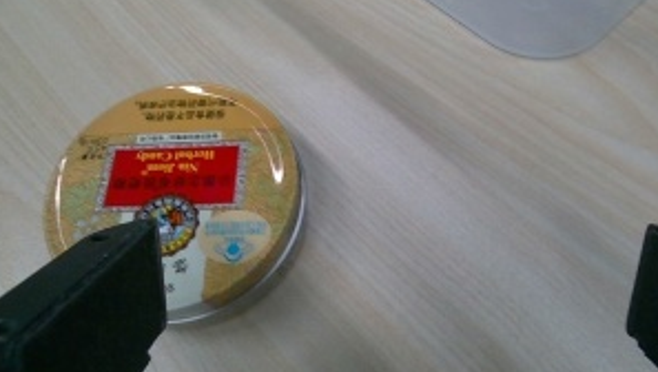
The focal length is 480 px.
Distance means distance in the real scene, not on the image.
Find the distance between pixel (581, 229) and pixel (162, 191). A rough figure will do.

12cm

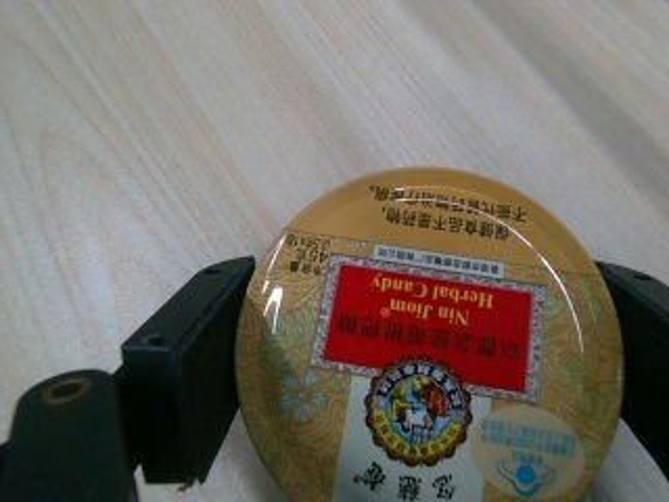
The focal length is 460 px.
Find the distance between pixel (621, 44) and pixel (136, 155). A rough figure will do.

14cm

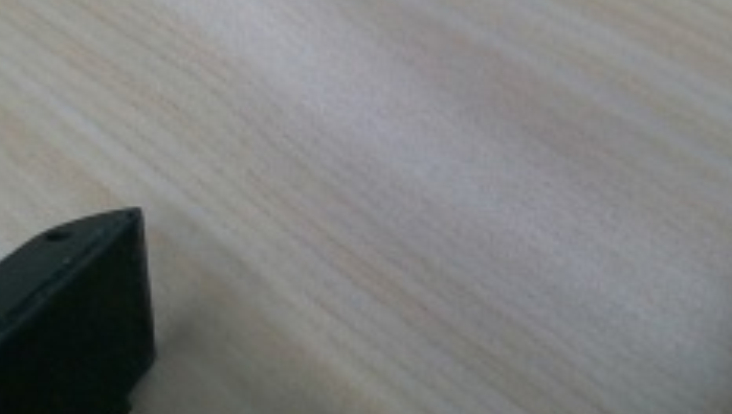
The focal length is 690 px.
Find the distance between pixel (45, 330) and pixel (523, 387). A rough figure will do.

6cm

